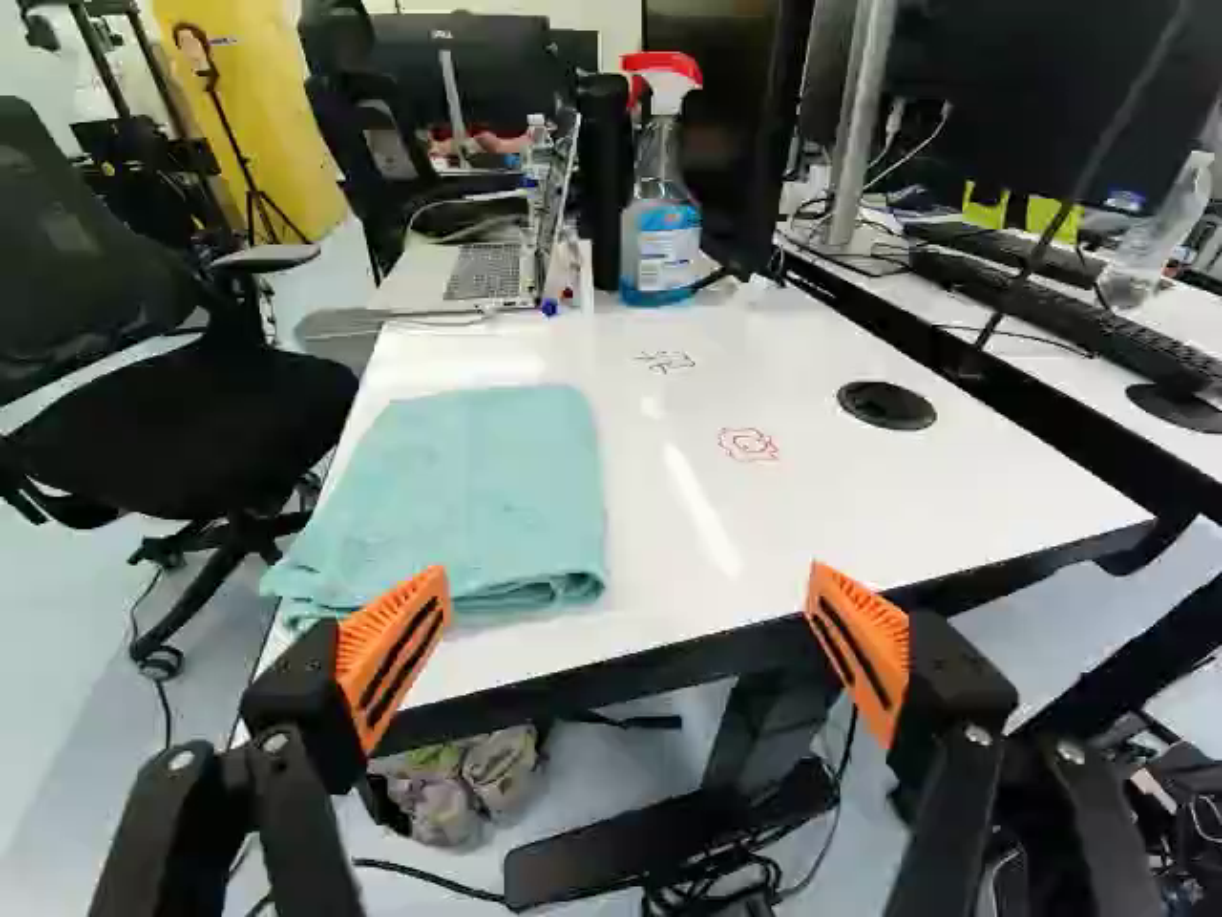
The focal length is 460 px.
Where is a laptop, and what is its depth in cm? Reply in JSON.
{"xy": [478, 276], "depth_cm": 69.8}
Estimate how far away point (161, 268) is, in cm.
76.1
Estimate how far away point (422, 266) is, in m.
0.732
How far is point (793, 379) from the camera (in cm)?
48.8
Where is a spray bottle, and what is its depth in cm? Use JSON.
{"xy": [659, 224], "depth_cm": 57.8}
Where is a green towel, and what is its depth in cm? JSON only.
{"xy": [478, 482], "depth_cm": 32.9}
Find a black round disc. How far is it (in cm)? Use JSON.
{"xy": [884, 405], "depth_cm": 44.2}
